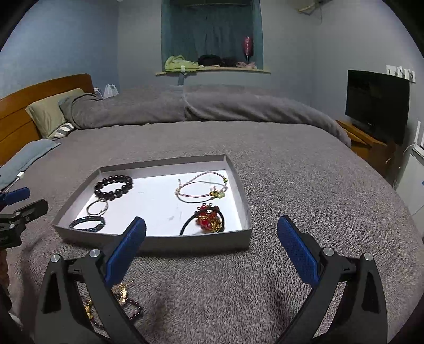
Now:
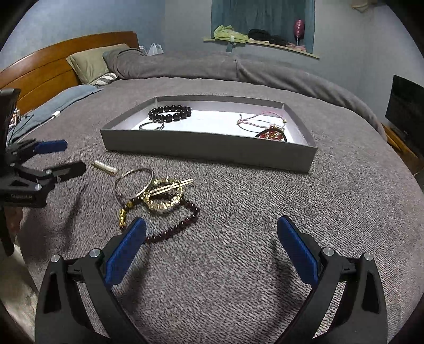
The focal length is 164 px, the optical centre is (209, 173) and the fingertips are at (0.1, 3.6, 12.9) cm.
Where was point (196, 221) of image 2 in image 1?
[142, 315]
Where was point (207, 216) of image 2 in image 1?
[149, 311]
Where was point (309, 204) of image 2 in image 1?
[245, 289]
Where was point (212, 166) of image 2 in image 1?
[148, 260]
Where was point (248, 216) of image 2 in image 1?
[184, 308]
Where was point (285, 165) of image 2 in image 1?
[221, 247]
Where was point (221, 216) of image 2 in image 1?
[161, 311]
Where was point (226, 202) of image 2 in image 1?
[163, 299]
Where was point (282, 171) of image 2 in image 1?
[218, 253]
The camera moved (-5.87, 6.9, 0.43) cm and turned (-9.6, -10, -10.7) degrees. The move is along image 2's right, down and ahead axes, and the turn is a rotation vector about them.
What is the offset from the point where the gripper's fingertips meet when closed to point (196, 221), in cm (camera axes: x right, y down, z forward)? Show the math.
Match in image 1: (142, 315)
Lens distortion: too large to triangulate
Depth ≈ 13.6 cm
Right of the camera ≈ -1.2 cm
Down from the camera ≈ 4.1 cm
Offset = (right, down, depth) - fingertips = (-1.2, 4.1, 13.6) - (0.1, 3.6, 12.9) = (-1.3, 0.5, 0.7) cm
Between the fingers? maybe
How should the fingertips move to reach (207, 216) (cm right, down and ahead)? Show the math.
Match in image 1: (149, 311)
Lens distortion: too large to triangulate
Depth ≈ 13.9 cm
Right of the camera = (x - centre x) × depth / focal length = (207 - 209) × 13.9 / 164 = -0.2 cm
Down from the camera = (y - centre y) × depth / focal length = (216 - 173) × 13.9 / 164 = 3.6 cm
Offset = (right, down, depth) - fingertips = (-0.2, 3.6, 13.9) - (0.1, 3.6, 12.9) = (-0.3, 0.0, 1.0) cm
Between the fingers? maybe
